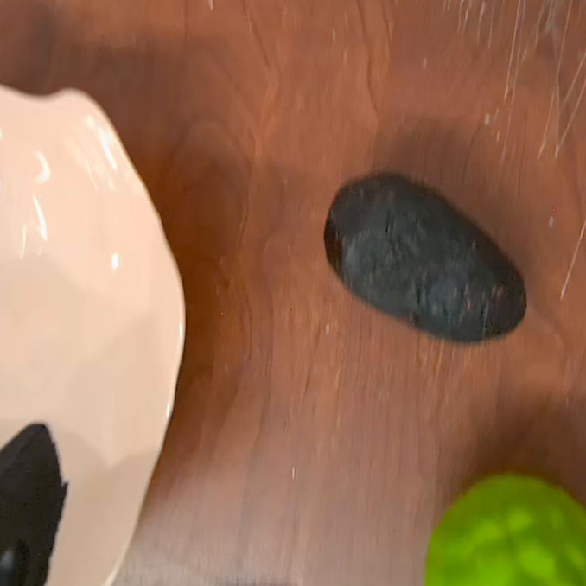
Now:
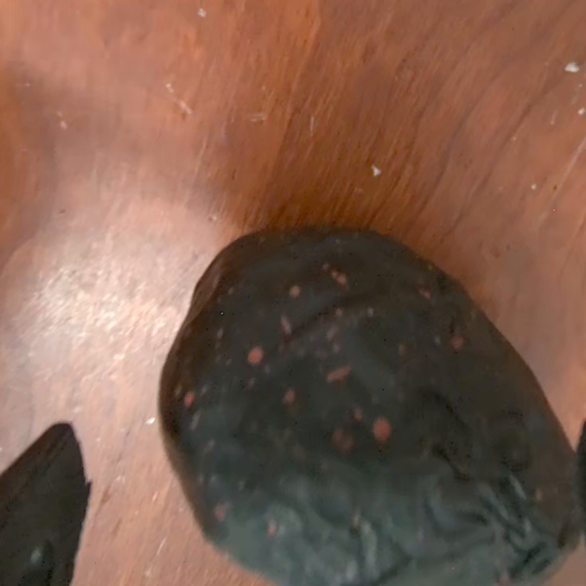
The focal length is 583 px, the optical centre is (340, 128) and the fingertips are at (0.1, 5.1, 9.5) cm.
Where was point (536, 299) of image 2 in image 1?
[509, 232]
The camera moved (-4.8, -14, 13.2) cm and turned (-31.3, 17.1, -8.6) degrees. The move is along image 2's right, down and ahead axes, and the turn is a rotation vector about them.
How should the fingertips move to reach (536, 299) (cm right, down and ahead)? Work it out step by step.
Match in image 1: (509, 232)
Lens distortion: small
With the camera's turn undone = (509, 232) rotated by (31.3, -17.1, 8.6) degrees = (338, -85)
Shift in y = -85 − 299 = -384 px
Pixels from centre = -85 − 128 = -213 px
Depth = (focal length × move down − pixels from centre × move ahead) / shift = (583 × (-14) − (-213) × 13.2) / (-384) = (-8162 − (-2811.6)) / (-384) = -5350.4 / (-384) = 13.9 cm
Right of the camera ≈ 4.7 cm
Down from the camera ≈ 3.8 cm
From the fingertips = (right, down, depth) − fingertips = (4.7, 3.8, 13.9) − (0.1, 5.1, 9.5) = (4.6, -1.3, 4.4) cm
Between the fingers? no
